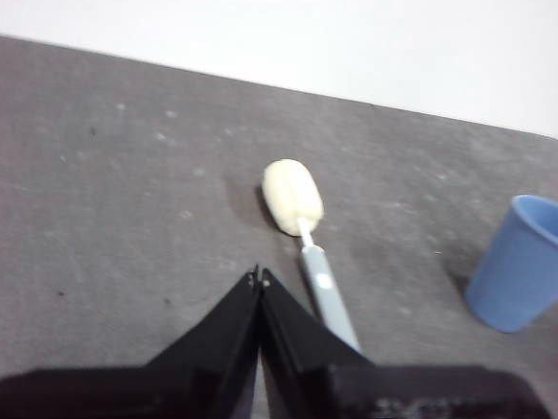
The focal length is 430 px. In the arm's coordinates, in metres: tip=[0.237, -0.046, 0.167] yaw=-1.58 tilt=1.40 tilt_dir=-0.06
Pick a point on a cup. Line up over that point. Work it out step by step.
Cup: pixel (512, 288)
Where the gripper would land: below the image
Error right in the image: about 0.253 m
Error up in the image: about 0.181 m
Image right, in the arm's axes = (cos(yaw), sin(yaw)) = (cos(-1.58), sin(-1.58)) = (-0.009, -1.000)
Image up, in the arm's axes = (-sin(yaw), cos(yaw)) = (1.000, -0.009)
Move = error right * image right + error up * image up = 0.253 * (-0.009, -1.000) + 0.181 * (1.000, -0.009) = (0.179, -0.255) m
New position = tip + move = (0.237, -0.046) + (0.179, -0.255) = (0.416, -0.301) m
Length of the move = sqrt(0.179^2 + (-0.255)^2) = 0.312 m
Lined up before moving (within 0.02 m)? 0.312 >= 0.02, so no
